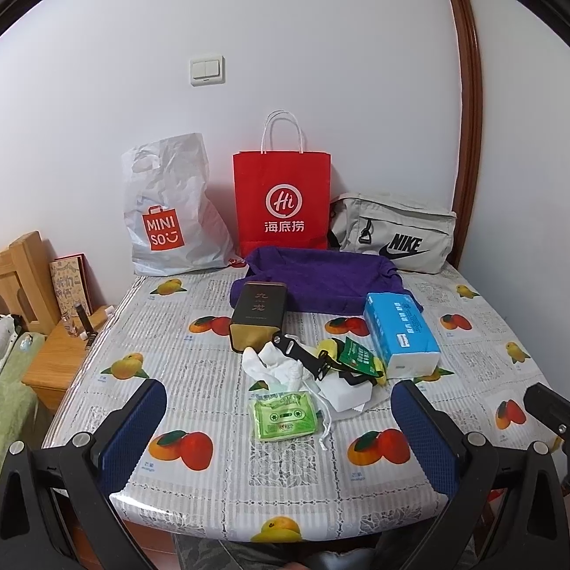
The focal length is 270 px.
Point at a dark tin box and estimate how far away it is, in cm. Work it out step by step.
Location: (258, 316)
Edges: (232, 315), (283, 320)
Apparent size = √((283 − 232)² + (320 − 315)²) = 51 px
Physical size ≈ 7.8 cm
Depth = focal length × physical size ÷ apparent size = 270 × 7.8 ÷ 51 = 41.3 cm
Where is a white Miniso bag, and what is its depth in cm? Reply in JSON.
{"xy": [172, 211], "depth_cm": 50.8}
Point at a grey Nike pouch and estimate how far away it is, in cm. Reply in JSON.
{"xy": [398, 233], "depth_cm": 61.5}
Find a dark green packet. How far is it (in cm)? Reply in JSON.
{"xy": [356, 358], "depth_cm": 34.8}
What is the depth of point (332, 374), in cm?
34.1
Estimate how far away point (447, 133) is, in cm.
61.1
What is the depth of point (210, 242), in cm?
59.3
